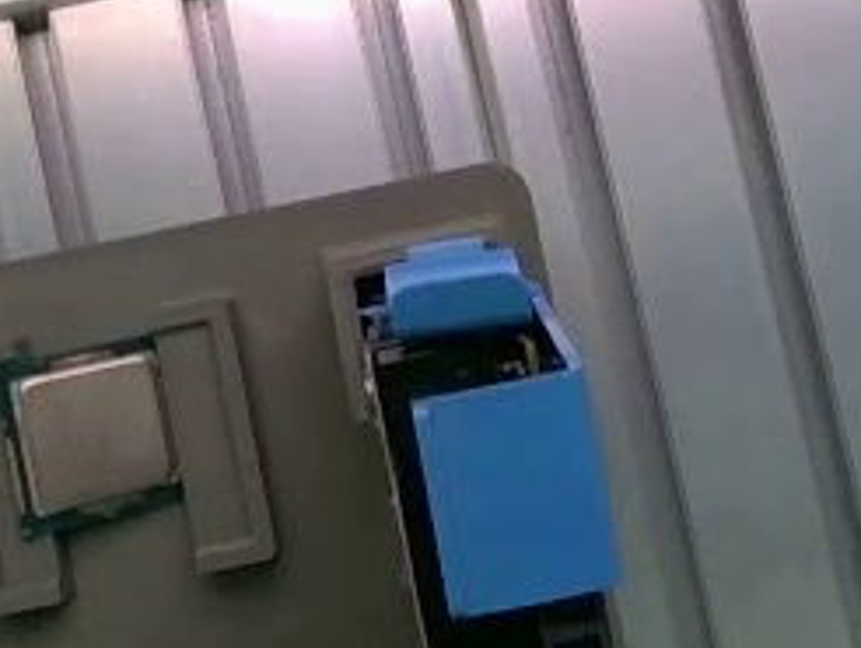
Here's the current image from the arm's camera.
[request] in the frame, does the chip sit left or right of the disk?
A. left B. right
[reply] A
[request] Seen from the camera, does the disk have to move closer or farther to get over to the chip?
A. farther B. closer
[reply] A
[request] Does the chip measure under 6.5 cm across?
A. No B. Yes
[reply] B
